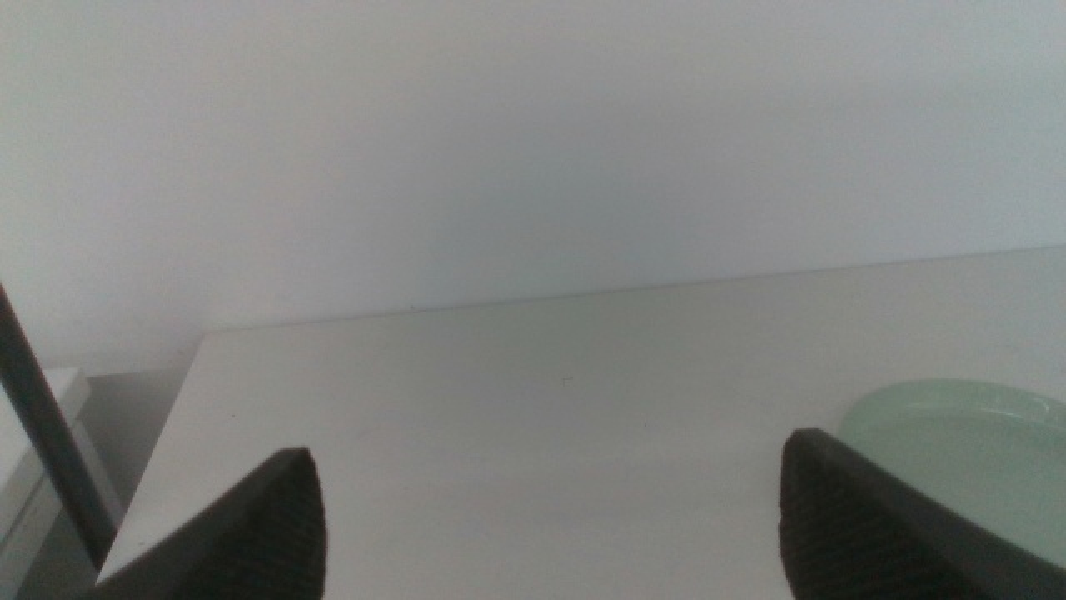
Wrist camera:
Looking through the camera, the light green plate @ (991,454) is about 47.4 centimeters away.
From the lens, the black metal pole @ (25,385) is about 37.5 centimeters away.
